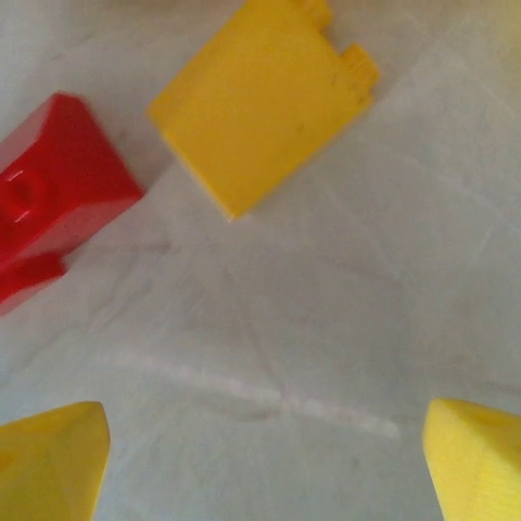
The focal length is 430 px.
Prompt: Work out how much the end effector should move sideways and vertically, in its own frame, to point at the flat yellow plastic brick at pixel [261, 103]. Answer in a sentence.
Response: To center the flat yellow plastic brick at pixel [261, 103] on the tool axis, the gripper moves 0.1 centimetres left and 6.3 centimetres up.

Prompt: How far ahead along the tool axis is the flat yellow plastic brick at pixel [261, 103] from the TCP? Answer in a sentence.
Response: To be level with the flat yellow plastic brick at pixel [261, 103], the gripper must still advance 2.6 centimetres.

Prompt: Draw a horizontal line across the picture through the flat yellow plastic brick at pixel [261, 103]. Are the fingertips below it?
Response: Yes.

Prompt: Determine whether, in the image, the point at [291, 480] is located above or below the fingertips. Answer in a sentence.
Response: The point at [291, 480] appears below the fingertips in the image.

